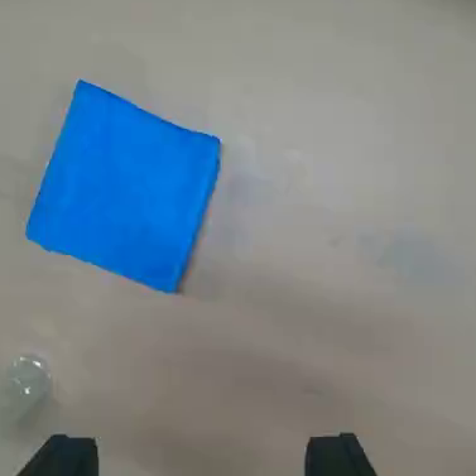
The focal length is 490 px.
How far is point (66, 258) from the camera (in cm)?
59.2
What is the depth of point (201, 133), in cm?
54.8
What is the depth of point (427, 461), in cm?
61.7
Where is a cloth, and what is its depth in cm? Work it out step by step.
Pixel: (129, 177)
Edges: (50, 160), (202, 215)
Size in pixels = sqrt((202 - 50)^2 + (215 - 160)^2) = 162 px
Actual size: about 17.8 cm
Distance from the camera = focal length * actual size / size in pixels = 490 * 17.8 / 162 = 53.8 cm
